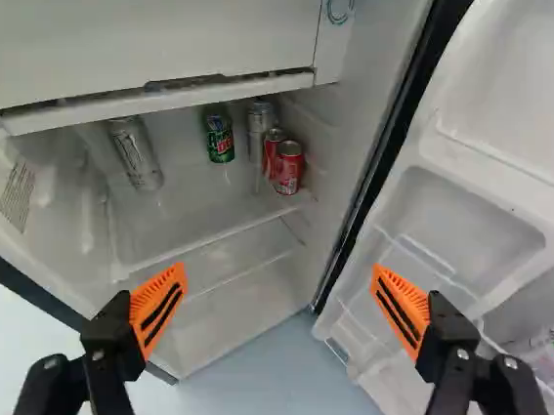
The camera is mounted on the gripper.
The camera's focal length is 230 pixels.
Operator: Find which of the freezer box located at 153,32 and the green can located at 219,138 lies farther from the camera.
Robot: green can
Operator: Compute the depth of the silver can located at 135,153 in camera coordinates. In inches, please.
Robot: 17.3
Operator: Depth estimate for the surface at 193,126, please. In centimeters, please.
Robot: 54.6
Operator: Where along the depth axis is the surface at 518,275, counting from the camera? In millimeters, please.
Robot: 207
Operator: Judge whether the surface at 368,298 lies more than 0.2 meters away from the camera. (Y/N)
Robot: Y
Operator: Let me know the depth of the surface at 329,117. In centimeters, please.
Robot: 39.1
